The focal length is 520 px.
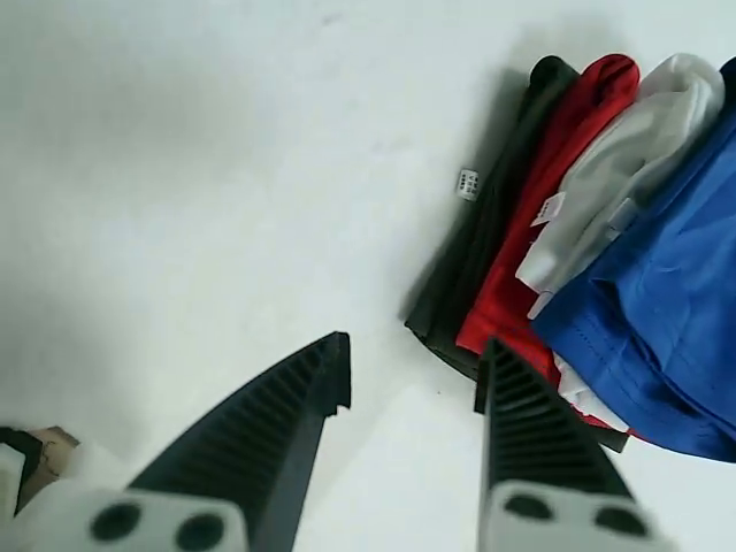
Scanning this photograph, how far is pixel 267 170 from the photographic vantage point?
21.7 cm

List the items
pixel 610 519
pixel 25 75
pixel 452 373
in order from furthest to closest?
pixel 452 373, pixel 25 75, pixel 610 519

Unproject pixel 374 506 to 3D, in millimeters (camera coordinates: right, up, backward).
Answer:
(-2, -108, -243)

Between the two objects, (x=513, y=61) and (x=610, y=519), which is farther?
(x=513, y=61)

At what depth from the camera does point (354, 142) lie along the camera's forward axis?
234 millimetres

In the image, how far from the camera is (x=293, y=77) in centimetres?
22.1

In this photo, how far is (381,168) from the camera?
240 millimetres

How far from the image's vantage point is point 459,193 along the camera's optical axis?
259 millimetres

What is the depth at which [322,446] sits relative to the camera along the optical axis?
23.0 centimetres

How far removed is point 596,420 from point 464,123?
0.17 m

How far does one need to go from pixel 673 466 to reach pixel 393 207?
259 mm

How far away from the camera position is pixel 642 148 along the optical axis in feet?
0.74

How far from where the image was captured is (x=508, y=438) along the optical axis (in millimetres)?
94

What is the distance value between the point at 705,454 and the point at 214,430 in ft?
0.80

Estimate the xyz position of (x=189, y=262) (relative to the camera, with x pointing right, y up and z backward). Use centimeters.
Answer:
(-7.4, 0.5, -20.5)

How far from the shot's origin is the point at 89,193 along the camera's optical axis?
0.19 metres

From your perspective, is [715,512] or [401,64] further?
[715,512]

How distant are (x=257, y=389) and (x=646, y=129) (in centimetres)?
20.4

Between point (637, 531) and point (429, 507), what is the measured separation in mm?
201

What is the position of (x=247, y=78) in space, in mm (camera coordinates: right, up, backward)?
(-53, 81, -213)

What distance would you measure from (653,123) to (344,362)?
0.596 ft

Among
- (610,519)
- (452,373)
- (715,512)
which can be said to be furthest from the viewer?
(715,512)
